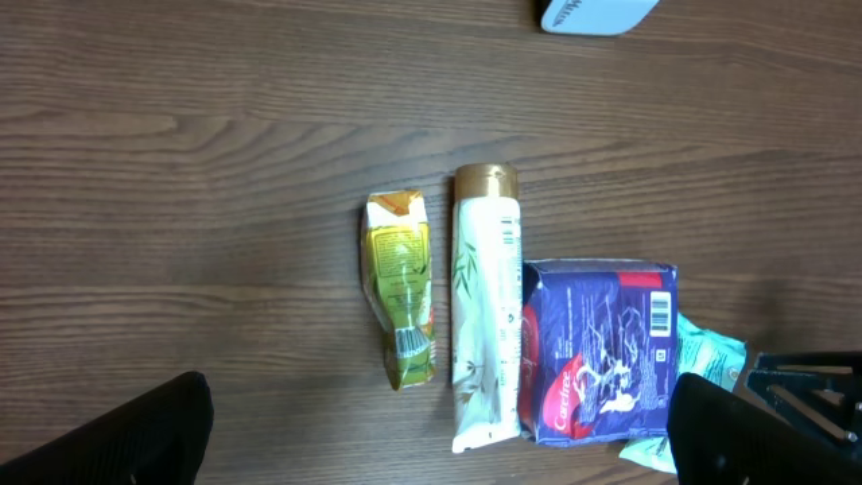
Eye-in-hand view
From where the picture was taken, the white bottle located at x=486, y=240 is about 0.307 metres away.
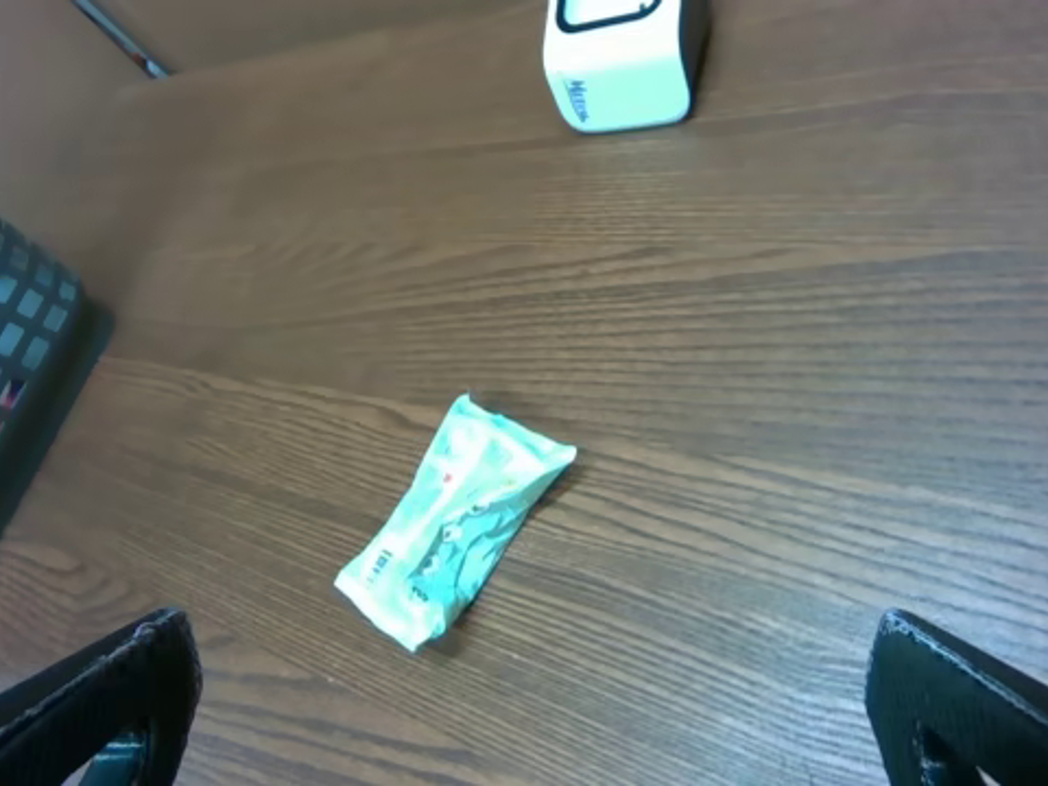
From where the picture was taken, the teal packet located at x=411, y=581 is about 0.346 metres away.
